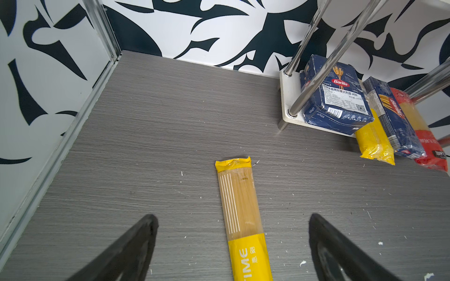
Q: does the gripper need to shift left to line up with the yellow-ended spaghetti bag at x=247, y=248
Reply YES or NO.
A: NO.
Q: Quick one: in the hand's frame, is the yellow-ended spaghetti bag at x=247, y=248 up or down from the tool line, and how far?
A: Down 21.1 centimetres.
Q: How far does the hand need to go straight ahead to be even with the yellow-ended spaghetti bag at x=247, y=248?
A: 10.5 centimetres.
